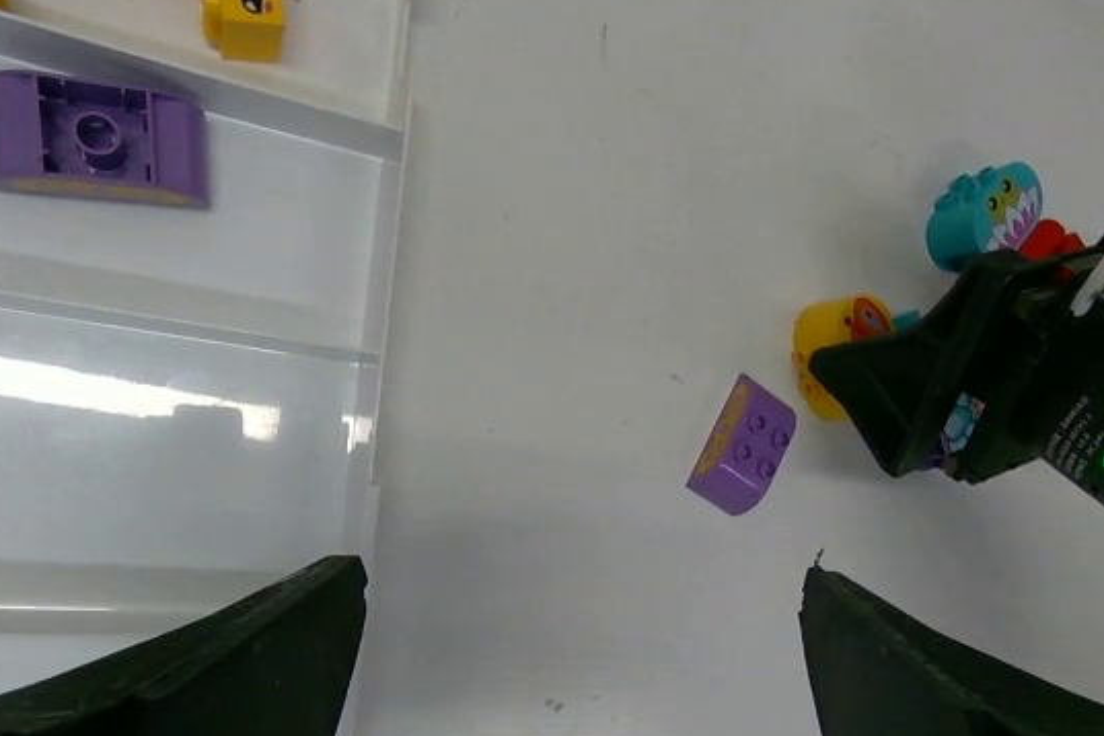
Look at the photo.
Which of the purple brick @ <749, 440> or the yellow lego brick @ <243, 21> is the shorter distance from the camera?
The yellow lego brick

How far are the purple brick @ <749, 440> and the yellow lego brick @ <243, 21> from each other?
Around 10.0 inches

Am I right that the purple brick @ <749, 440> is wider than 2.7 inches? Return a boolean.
False

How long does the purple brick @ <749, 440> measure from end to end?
Around 2.3 inches

